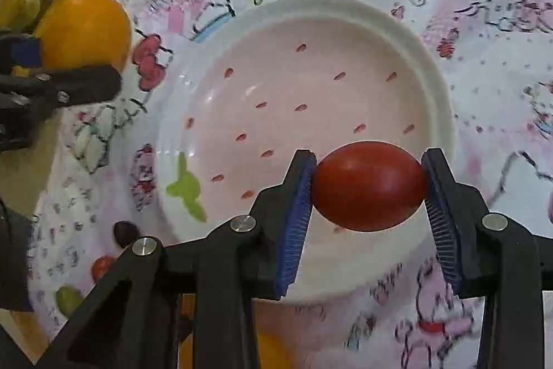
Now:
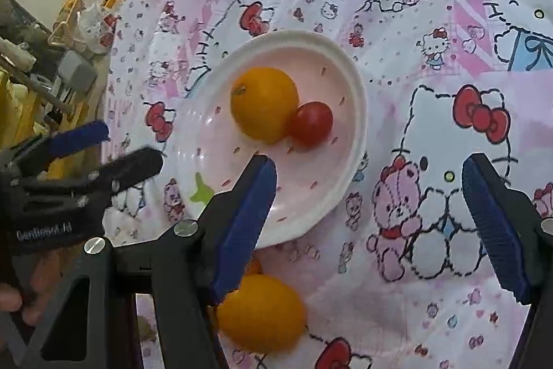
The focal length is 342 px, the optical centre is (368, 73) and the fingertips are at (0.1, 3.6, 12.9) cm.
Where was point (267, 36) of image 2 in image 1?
out of view
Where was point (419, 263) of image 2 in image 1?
[449, 363]
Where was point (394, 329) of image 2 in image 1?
out of view
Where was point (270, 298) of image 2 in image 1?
[261, 342]
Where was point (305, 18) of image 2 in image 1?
out of view
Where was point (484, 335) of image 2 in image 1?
out of view
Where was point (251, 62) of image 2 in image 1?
[293, 25]
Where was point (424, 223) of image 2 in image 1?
[475, 326]
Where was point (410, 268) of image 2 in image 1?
[437, 365]
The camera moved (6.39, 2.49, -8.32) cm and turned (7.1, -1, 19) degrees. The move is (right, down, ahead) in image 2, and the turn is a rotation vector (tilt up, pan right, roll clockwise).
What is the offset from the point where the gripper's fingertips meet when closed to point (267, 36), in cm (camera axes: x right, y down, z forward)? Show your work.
Same point in image 1: out of view, so can't triangulate
Depth by eye ≈ 32.4 cm
Right of the camera ≈ -9.9 cm
Down from the camera ≈ -3.6 cm
From the fingertips = (right, down, depth) - fingertips = (-9.9, -3.6, 32.4) - (0.1, 3.6, 12.9) = (-10.0, -7.2, 19.5) cm
Would the fingertips close on that exact spot? no
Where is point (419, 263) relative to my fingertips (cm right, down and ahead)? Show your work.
Same point in image 1: (449, 363)
Lens distortion: too large to triangulate
Depth by eye ≈ 19.3 cm
Right of the camera ≈ 3.3 cm
Down from the camera ≈ 12.2 cm
From the fingertips = (right, down, depth) - fingertips = (3.3, 12.2, 19.3) - (0.1, 3.6, 12.9) = (3.2, 8.6, 6.4) cm
Would the fingertips close on that exact spot? no
